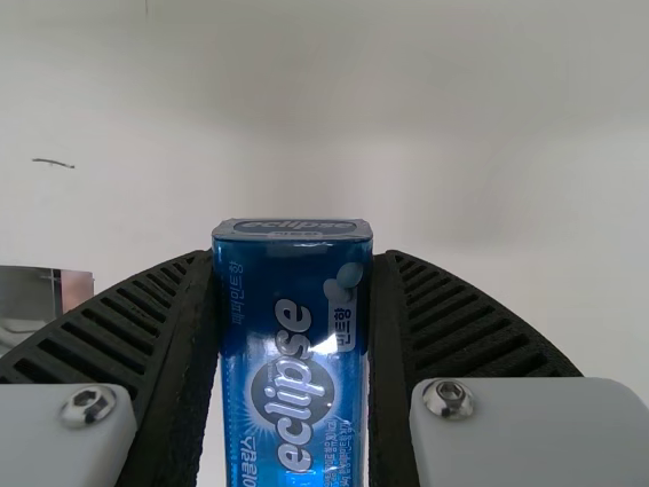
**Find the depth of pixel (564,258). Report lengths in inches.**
~8.3 in

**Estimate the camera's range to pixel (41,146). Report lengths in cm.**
~22.8 cm

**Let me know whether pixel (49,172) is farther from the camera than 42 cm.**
No

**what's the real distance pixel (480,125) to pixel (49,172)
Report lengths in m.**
~0.216 m

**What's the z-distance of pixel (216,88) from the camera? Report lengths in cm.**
~21.5 cm

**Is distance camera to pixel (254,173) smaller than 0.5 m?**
Yes

